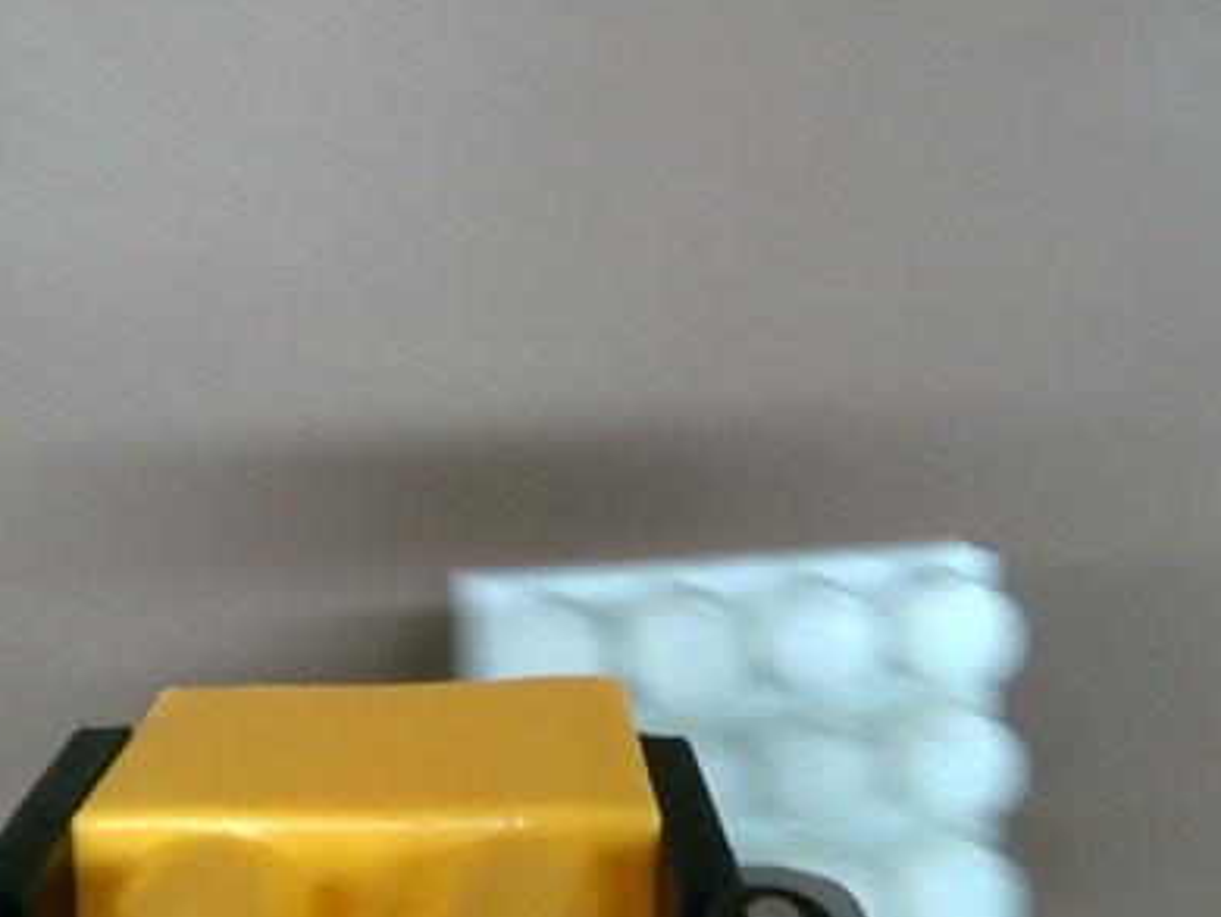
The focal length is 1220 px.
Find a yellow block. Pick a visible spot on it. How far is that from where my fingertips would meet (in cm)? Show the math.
Where the fingertips would meet: pixel (381, 788), depth: about 16.4 cm
Yellow block: pixel (339, 877), depth: about 12.2 cm
Ahead = object depth - fingertip depth = 12.2 - 16.4 = -4.2 cm
Right of the fingertips: about -0.2 cm
Down from the fingertips: about -0.7 cm
Total distance = sqrt(ahead^2 + right^2 + down^2) = sqrt((-4.2)^2 + (-0.2)^2 + (-0.7)^2) = 4.3 cm
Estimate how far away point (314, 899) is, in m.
0.120
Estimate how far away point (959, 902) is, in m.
0.282
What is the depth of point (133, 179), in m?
0.278
